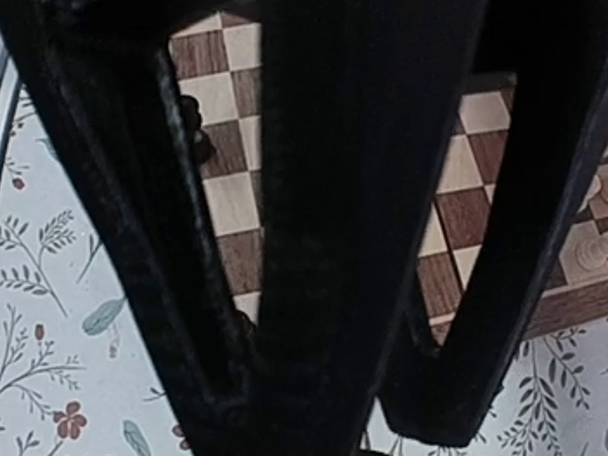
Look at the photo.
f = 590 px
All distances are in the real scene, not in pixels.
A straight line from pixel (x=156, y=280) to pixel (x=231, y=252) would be 21.9cm long.
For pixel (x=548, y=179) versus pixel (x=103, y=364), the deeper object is pixel (x=103, y=364).
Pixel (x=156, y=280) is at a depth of 6.3cm.
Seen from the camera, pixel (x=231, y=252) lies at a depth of 28.1cm.
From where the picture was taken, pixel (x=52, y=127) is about 6.5cm away.
